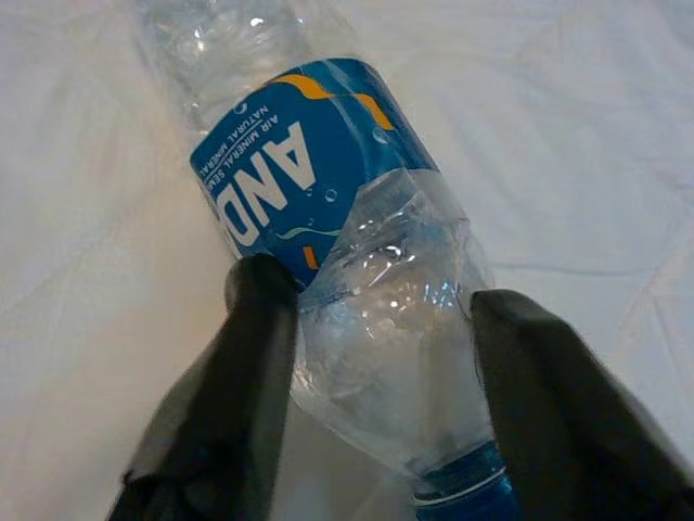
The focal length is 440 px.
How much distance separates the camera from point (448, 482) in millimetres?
100

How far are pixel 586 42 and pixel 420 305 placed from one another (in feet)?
0.53

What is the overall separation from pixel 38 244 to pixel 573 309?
6.56 inches

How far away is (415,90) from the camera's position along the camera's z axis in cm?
17.0

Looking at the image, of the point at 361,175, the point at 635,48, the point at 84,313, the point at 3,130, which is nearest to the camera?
the point at 361,175

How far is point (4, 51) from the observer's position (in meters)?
0.16

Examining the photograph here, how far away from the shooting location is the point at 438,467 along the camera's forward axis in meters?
0.10

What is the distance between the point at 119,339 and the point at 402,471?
8.4 cm

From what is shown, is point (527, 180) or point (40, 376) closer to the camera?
point (40, 376)

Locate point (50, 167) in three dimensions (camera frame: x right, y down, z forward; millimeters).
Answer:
(-99, -31, 144)

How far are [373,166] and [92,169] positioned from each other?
101mm

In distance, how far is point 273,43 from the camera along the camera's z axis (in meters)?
0.13

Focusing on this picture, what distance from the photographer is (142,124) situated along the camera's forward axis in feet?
0.50

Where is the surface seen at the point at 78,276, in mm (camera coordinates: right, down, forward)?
(-80, 4, 129)

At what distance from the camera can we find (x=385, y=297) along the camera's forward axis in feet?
0.34

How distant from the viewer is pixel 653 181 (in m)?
0.16

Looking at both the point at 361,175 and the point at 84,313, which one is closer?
the point at 361,175
